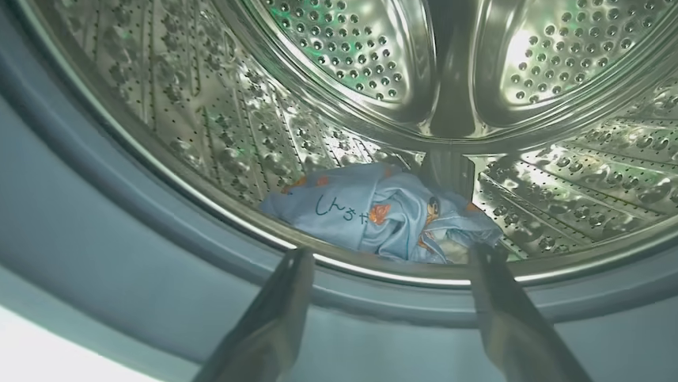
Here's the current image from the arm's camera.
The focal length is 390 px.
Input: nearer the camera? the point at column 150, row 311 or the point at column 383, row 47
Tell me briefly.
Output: The point at column 150, row 311, it seems.
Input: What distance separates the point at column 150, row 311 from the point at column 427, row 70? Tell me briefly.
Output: It's about 0.386 m.
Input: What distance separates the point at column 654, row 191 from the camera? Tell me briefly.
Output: Estimated at 0.304 m.
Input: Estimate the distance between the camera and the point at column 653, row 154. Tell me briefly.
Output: It's 0.321 m away.
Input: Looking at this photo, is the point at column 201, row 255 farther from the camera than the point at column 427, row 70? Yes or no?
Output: no
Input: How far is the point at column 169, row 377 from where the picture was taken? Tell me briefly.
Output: The depth is 0.159 m.
